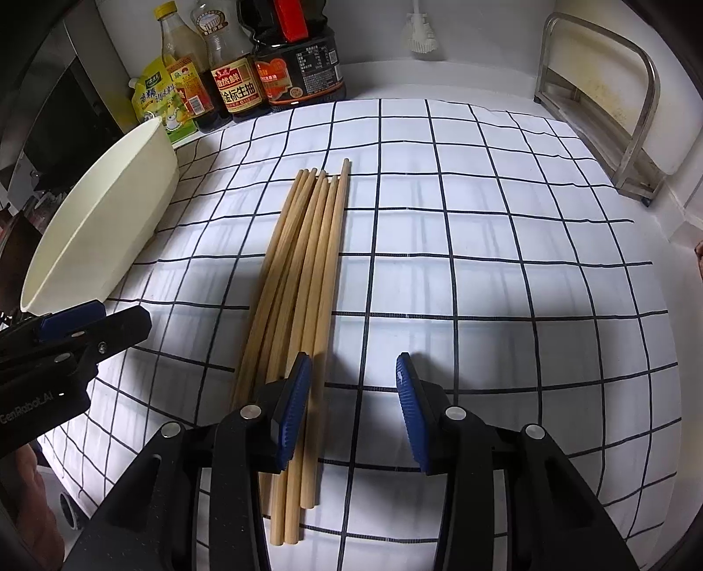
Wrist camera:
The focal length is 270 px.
Operator: what is distance of the spot at (274, 270) to the camera
Robot: 16.2 centimeters
Operator: What's the length of the vector from the spot at (358, 190) to the spot at (400, 274)?
Robot: 7.8 centimeters
Operator: Depth reading at the spot at (346, 261)?
Robot: 16.1 centimeters
Operator: If you measured straight from the spot at (251, 332) to the spot at (260, 212) with a ruler, what would you get?
Robot: 9.9 centimeters
Operator: In this picture, how far from the camera is the spot at (358, 190)?
Robot: 18.7 centimeters
Operator: Which has more distance from the camera: the spot at (459, 433) or the spot at (400, 274)?
Robot: the spot at (400, 274)
